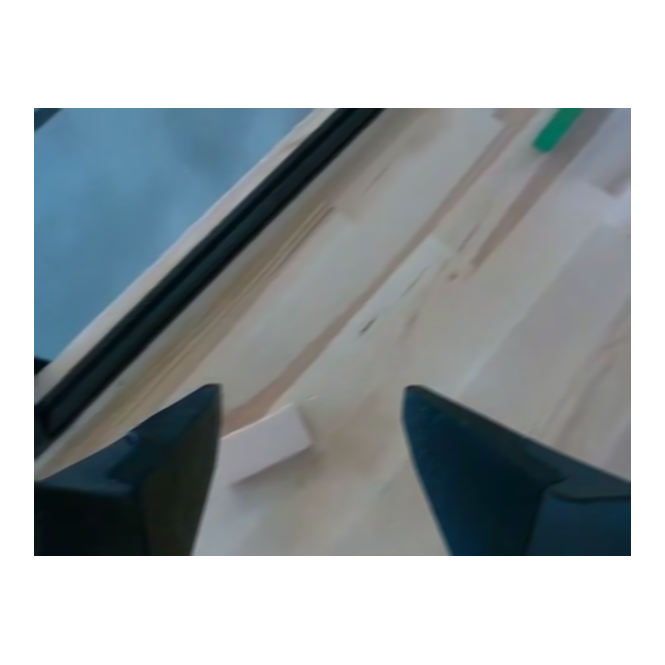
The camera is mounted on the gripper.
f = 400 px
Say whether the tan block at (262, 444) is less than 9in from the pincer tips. yes
